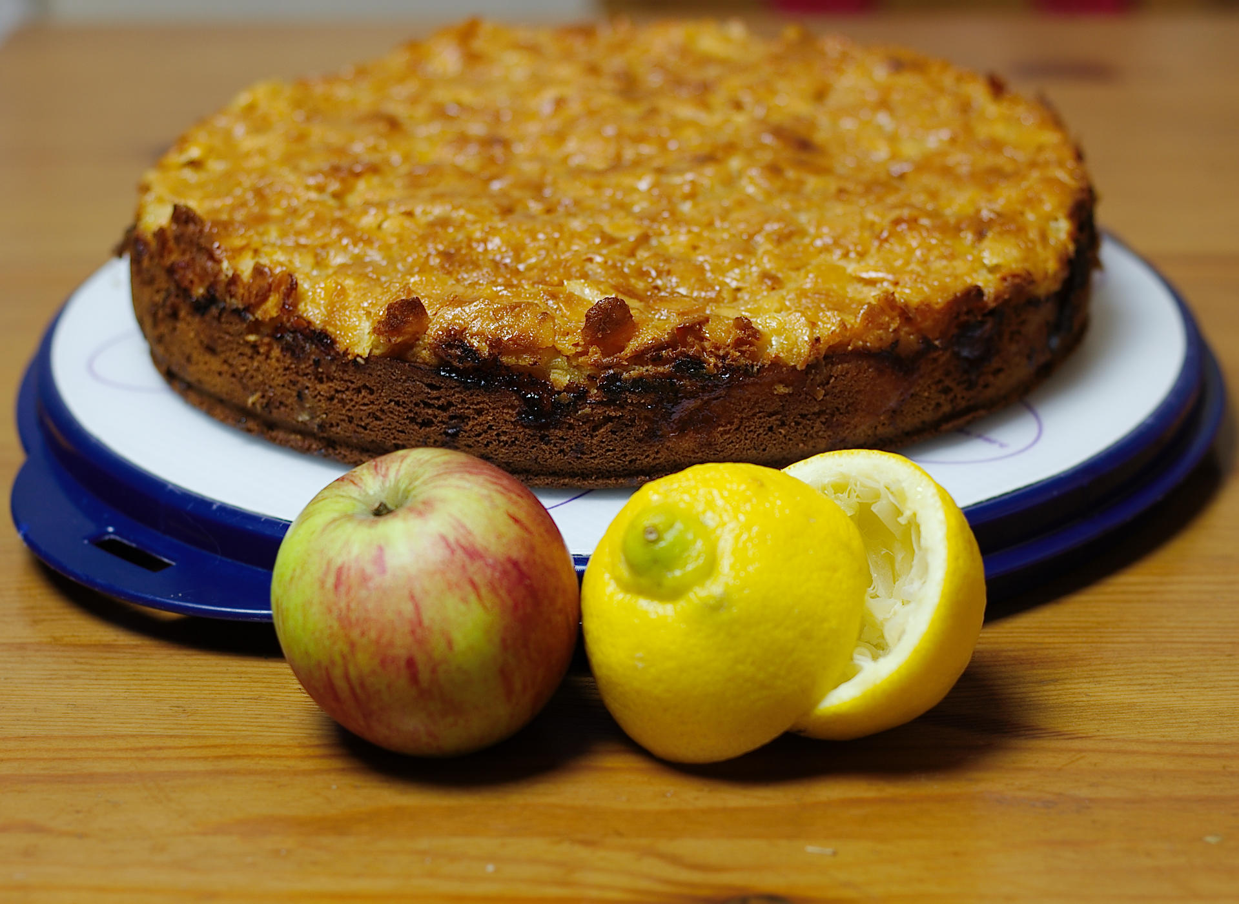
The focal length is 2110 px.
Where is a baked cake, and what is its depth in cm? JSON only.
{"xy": [617, 251], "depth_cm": 56.6}
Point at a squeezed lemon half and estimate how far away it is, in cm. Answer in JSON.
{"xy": [720, 608], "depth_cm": 45.0}
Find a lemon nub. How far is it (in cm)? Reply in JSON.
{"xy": [667, 551], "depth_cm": 45.3}
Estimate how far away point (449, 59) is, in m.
0.73
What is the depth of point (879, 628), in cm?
47.7
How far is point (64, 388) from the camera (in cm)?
60.3
